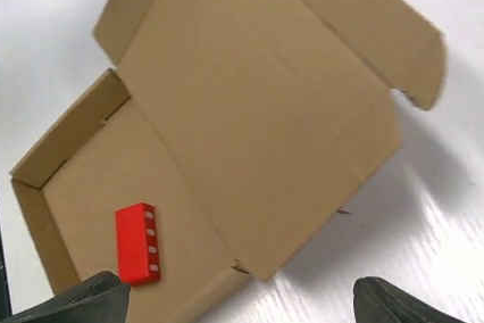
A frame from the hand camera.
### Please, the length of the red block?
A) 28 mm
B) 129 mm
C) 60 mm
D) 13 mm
C

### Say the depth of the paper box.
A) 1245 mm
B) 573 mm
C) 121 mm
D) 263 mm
D

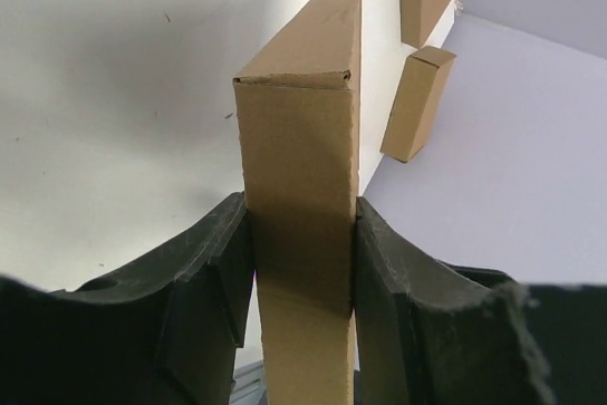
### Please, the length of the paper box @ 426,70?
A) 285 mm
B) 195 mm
B

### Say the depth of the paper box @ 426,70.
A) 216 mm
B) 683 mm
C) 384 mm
B

